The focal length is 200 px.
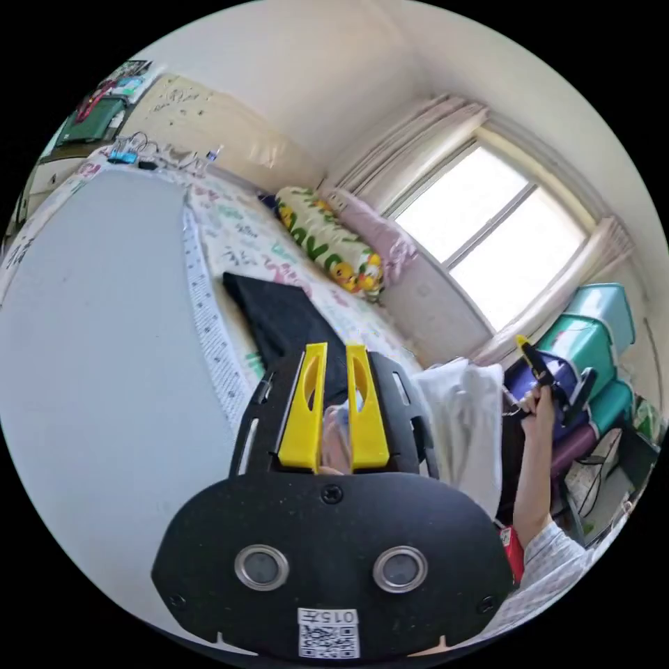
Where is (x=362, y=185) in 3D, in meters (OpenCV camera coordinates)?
(0.230, -1.416, 1.438)

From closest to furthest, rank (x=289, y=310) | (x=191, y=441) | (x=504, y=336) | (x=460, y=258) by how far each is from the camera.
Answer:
(x=191, y=441), (x=289, y=310), (x=504, y=336), (x=460, y=258)

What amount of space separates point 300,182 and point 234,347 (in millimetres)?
2070

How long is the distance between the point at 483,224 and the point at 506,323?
0.868 m

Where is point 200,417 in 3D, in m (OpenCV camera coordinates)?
(-0.176, 0.099, 0.204)

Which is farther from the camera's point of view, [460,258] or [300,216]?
[460,258]

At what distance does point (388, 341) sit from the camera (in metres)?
1.038

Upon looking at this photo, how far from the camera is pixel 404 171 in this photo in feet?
4.112

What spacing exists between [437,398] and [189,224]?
0.768 m

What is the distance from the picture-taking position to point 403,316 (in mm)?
1472

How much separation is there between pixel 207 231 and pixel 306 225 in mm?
687

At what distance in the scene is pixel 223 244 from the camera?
0.506 meters

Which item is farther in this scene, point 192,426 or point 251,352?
point 251,352

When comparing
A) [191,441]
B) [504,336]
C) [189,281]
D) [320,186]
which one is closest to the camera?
[191,441]

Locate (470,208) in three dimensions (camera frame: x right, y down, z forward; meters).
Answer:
(1.199, -1.187, 1.257)

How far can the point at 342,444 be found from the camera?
0.234 metres

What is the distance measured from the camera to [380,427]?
0.070 m

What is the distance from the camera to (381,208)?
1.461 metres

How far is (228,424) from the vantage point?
8.95 inches

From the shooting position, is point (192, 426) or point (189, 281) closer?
point (192, 426)

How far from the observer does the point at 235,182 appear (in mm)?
1131

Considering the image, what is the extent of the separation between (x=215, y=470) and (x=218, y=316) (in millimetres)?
273

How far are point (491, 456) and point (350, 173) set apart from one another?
84.97 inches
